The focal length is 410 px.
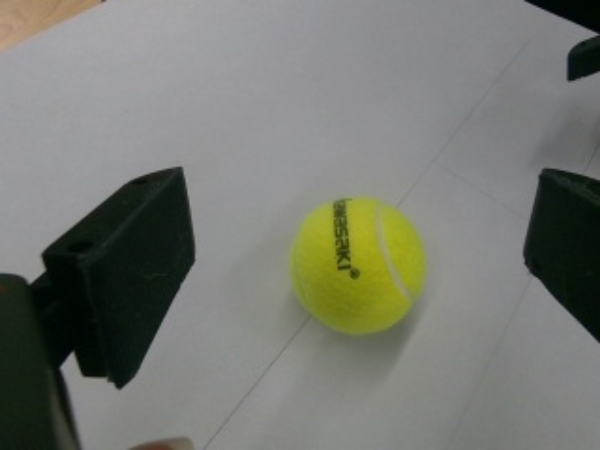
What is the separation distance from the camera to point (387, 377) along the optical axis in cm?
20.5

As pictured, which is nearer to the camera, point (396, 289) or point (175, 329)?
point (396, 289)

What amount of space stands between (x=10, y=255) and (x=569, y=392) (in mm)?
309

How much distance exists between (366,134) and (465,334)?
152 millimetres

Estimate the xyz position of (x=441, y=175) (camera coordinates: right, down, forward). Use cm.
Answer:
(9.8, -3.4, 27.5)

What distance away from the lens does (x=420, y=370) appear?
208 millimetres

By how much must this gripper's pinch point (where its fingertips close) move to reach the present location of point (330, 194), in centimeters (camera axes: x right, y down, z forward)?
(0.7, -1.5, 15.5)

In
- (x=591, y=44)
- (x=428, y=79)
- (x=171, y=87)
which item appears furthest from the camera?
(x=428, y=79)

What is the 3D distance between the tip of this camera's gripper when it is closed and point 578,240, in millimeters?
52

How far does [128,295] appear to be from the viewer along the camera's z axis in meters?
0.076

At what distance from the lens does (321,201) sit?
0.259 metres

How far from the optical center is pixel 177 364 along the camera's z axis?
205 mm

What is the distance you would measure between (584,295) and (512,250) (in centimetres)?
18.6

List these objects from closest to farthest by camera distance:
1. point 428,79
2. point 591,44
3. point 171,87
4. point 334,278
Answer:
point 334,278
point 591,44
point 171,87
point 428,79

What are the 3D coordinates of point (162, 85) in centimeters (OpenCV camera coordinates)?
(-9.9, -10.1, 30.4)

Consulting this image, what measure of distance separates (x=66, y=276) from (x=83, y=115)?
0.840 feet

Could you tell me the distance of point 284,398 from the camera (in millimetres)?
199

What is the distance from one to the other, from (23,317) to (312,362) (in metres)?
0.164

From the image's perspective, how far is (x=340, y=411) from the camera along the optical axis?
7.75 inches

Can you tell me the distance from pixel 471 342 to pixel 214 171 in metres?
0.185

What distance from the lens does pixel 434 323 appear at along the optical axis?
22.1 centimetres

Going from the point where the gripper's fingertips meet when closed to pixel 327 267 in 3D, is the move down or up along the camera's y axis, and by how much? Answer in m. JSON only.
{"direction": "down", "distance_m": 0.023}

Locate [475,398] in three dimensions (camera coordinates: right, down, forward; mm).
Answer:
(90, 89, 202)

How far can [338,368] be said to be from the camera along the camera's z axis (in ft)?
0.679

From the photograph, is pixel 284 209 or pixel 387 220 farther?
pixel 284 209

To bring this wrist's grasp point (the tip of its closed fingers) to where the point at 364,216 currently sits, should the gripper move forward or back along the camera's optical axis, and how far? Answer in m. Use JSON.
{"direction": "forward", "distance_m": 0.073}

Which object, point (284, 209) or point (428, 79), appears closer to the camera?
point (284, 209)
